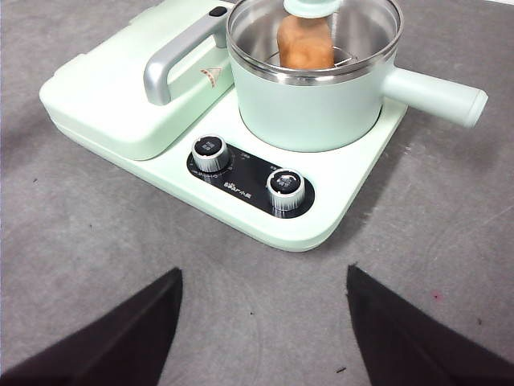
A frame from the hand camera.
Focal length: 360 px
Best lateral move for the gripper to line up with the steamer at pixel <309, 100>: right.
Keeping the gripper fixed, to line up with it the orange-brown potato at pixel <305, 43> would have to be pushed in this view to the left.
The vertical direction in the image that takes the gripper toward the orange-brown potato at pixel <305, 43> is up.
